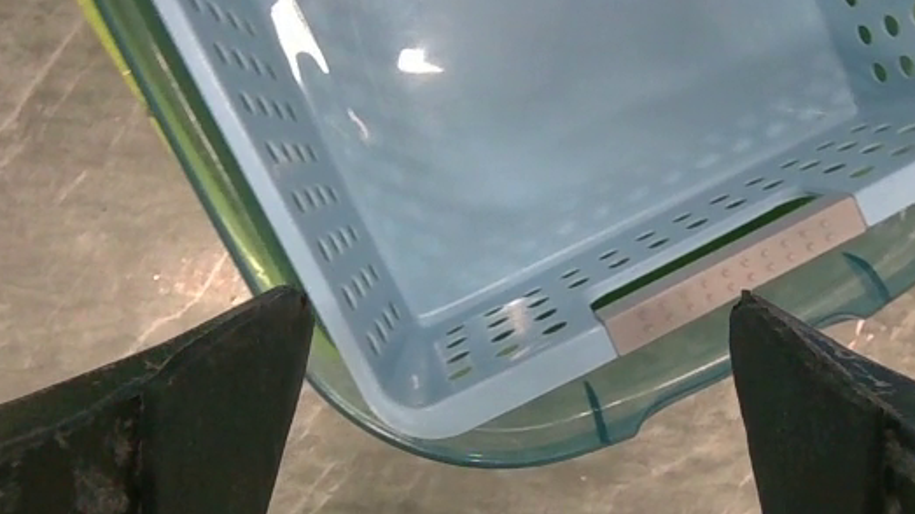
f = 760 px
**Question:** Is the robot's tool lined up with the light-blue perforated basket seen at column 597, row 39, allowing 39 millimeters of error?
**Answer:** No

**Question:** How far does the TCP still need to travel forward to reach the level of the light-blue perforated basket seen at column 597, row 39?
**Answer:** Approx. 148 millimeters

